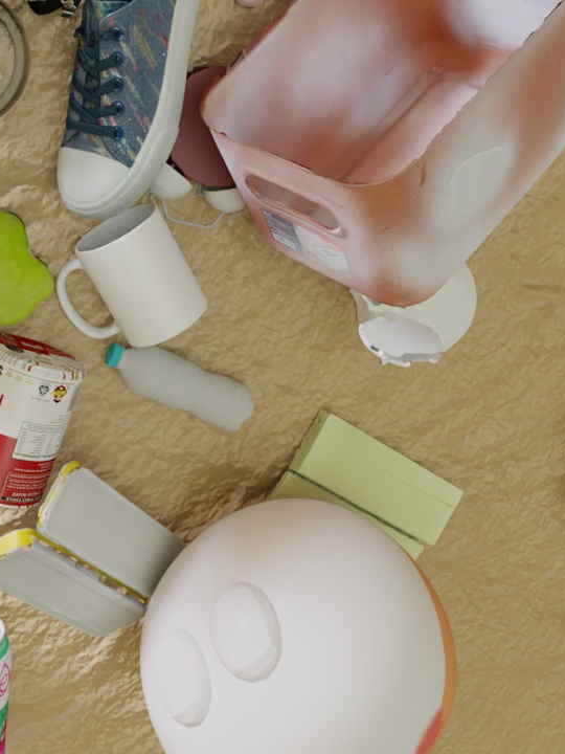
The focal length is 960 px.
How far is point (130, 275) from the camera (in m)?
0.741
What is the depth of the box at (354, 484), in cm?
93.5
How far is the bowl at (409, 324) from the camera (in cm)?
87.1
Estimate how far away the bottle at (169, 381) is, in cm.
82.6
